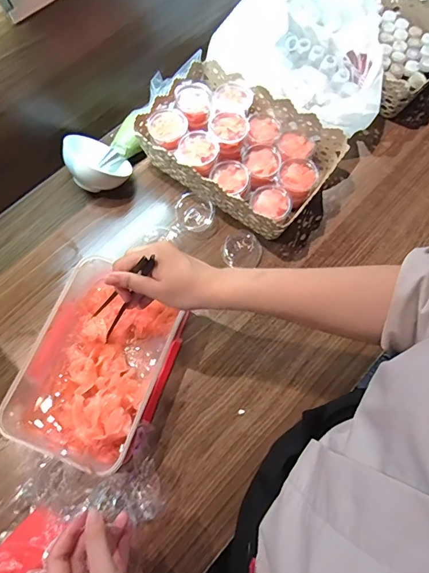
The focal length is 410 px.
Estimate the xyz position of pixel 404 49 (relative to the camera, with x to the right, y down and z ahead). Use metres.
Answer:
(0.336, -0.420, 0.724)

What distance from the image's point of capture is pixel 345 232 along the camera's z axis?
2.177ft

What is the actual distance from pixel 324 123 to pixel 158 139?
0.262m

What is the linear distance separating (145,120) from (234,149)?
0.149 meters

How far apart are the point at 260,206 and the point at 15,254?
0.402m

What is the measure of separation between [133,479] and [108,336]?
0.191 metres

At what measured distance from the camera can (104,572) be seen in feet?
1.175

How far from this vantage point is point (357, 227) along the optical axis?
669mm

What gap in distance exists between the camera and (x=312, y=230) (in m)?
0.670

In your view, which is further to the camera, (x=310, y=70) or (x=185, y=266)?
(x=310, y=70)

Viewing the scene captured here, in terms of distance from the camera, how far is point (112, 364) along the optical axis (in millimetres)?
567

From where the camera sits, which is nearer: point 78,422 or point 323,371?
point 78,422

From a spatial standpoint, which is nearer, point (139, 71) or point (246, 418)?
point (246, 418)

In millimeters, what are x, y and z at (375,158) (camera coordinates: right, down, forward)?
(282, -224, 716)

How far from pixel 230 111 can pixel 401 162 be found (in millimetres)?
309

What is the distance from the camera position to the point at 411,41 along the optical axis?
730mm

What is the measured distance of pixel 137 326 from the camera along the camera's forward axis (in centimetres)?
59.9

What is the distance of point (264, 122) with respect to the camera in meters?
0.683

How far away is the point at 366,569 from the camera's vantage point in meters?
0.200

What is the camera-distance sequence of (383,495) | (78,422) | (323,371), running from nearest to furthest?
1. (383,495)
2. (78,422)
3. (323,371)

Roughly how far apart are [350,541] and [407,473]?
0.046m

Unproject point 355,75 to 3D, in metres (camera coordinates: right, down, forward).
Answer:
(0.241, -0.360, 0.699)

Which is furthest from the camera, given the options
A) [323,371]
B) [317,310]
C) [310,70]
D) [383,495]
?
[310,70]
